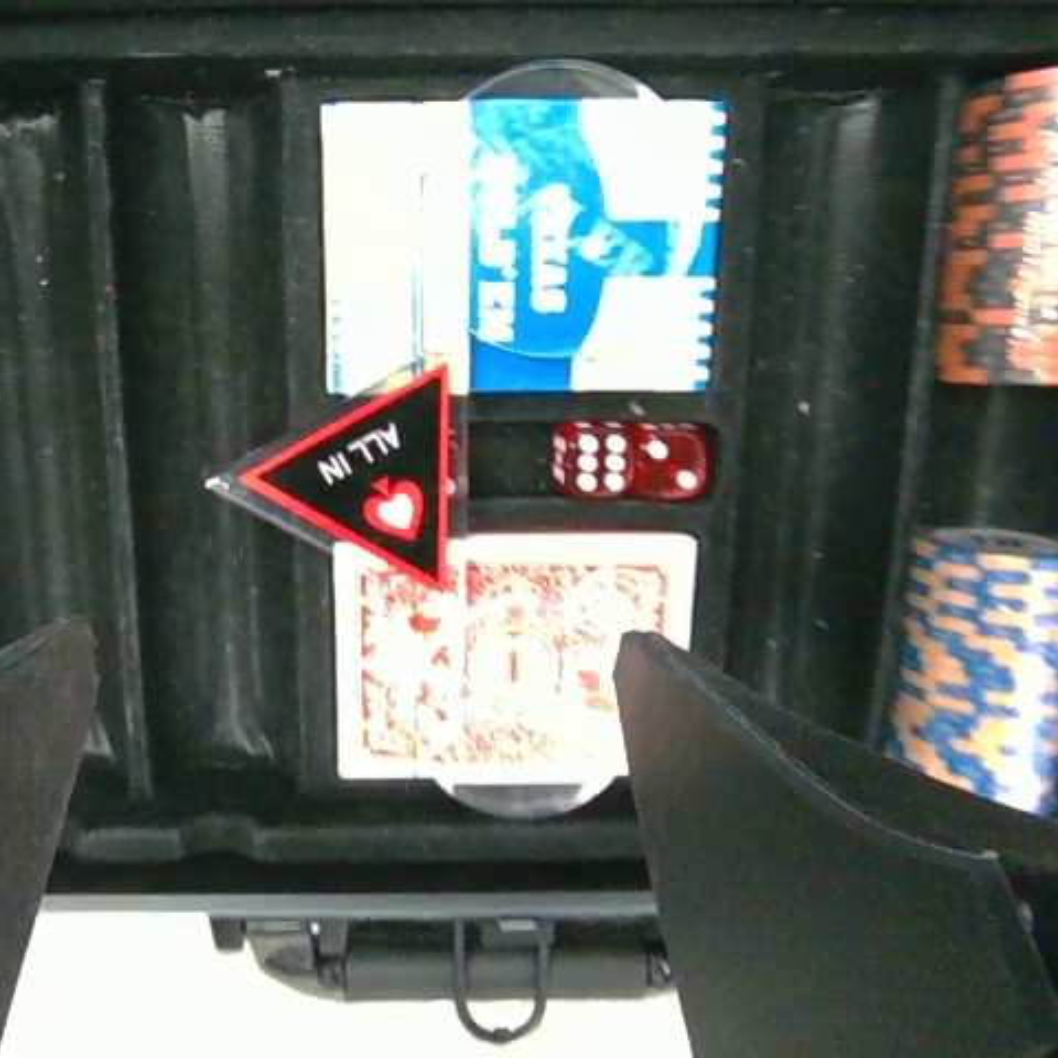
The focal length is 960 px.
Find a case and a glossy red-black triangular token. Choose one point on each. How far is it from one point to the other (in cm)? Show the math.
Case: at (42, 155), depth ≈ 22.7 cm
Glossy red-black triangular token: at (353, 479), depth ≈ 22.7 cm
Offset across the image ≈ 10.7 cm
Depth offset = 22.7 - 22.7 = 0.0 cm
Total distance = √(offset across the image² + depth offset²) = √(10.7² + 0.0²) = 10.7 cm
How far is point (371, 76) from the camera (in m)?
0.21
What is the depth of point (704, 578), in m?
0.24
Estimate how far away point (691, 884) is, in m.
0.11
